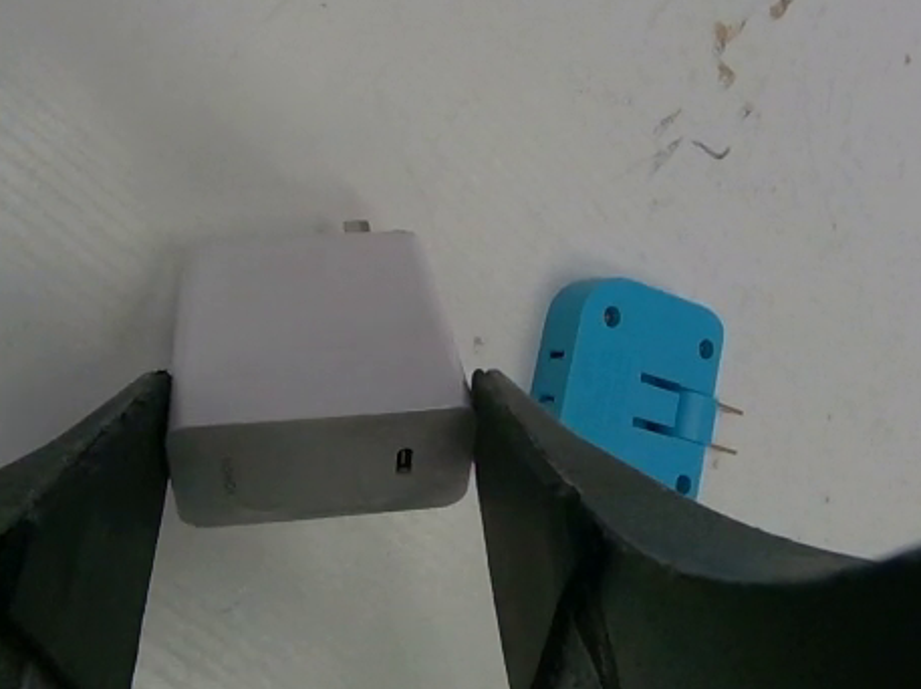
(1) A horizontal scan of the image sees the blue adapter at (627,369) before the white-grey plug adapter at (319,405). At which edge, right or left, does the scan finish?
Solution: left
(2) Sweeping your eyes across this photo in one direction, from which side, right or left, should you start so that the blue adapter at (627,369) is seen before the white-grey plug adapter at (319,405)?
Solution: right
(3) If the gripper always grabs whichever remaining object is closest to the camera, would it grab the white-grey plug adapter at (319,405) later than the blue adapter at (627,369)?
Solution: no
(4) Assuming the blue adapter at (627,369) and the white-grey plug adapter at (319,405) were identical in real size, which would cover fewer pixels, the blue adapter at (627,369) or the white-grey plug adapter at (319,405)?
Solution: the blue adapter
